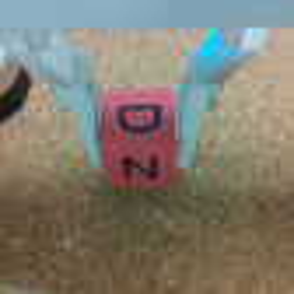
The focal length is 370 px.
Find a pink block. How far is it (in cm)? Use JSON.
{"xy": [138, 141], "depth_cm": 16.9}
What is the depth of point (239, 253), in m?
0.18
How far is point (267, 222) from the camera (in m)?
0.19
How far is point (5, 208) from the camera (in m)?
0.20
